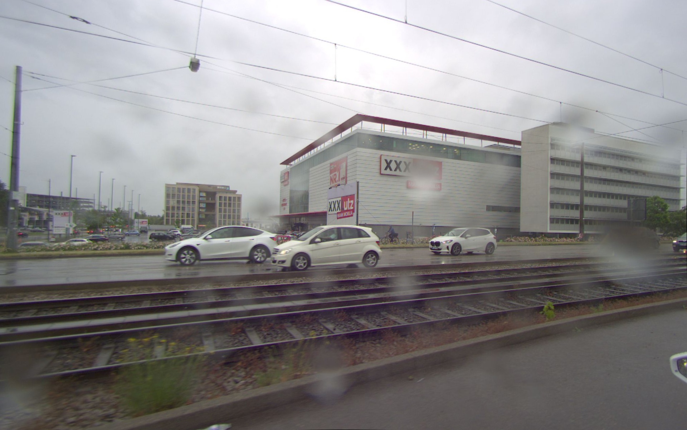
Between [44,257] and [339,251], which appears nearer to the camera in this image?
[339,251]

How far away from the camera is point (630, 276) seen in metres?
11.3

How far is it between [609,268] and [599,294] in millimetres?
6486

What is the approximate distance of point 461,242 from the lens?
2042 centimetres

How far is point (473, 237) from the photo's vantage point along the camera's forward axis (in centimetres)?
2085

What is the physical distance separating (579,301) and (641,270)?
7441mm

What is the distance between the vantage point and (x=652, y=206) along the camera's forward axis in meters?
56.5

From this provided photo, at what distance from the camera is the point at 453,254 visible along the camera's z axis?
65.4ft

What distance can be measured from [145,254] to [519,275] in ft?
69.2

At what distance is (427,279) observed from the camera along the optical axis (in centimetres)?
1119

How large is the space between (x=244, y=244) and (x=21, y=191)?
19443mm

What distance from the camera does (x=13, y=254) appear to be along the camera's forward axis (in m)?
19.7

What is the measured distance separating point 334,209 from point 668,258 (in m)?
27.6

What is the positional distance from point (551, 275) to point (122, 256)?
75.3 ft

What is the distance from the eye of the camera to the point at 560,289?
955 centimetres

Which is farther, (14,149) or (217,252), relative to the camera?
(14,149)

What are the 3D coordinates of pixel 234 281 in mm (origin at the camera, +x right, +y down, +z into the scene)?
(-3225, 1753, 10152)

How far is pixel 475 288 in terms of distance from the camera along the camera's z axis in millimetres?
9224

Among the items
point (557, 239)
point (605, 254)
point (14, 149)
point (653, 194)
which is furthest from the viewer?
point (653, 194)

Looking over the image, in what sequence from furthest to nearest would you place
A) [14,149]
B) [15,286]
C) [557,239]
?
[557,239], [14,149], [15,286]

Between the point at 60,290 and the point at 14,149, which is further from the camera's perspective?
the point at 14,149

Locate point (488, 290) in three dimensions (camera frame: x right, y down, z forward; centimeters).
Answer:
(354, 174, 874)

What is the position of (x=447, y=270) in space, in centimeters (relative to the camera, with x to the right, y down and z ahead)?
(378, 187, 1317)
